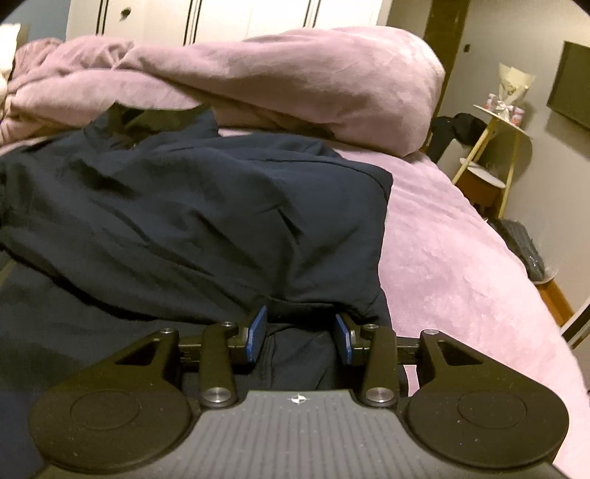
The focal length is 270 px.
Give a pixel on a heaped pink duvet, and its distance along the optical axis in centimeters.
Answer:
(280, 85), 36.9 centimeters

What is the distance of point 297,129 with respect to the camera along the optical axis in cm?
43.9

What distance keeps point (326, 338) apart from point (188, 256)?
0.085m

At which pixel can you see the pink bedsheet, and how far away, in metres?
[443, 265], 0.225 metres

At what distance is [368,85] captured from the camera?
35.7cm

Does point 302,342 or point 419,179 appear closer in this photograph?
point 302,342

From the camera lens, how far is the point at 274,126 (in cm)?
43.8

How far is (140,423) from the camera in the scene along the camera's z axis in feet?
0.135

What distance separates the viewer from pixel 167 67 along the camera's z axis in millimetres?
363

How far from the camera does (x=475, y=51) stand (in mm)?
1626

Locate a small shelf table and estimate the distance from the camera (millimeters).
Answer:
[483,174], 1471 millimeters

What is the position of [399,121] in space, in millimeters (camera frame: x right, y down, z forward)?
(160, -205, 386)

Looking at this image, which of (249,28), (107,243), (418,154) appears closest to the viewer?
(107,243)

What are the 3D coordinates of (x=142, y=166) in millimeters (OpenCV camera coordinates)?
(-122, -65, 183)

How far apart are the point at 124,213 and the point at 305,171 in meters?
0.130

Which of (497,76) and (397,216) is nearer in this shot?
(397,216)

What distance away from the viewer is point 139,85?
14.33 inches

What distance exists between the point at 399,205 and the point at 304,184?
0.544 ft

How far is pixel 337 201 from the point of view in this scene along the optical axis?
17.7cm

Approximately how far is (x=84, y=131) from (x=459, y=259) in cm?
48.6

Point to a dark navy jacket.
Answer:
(207, 206)
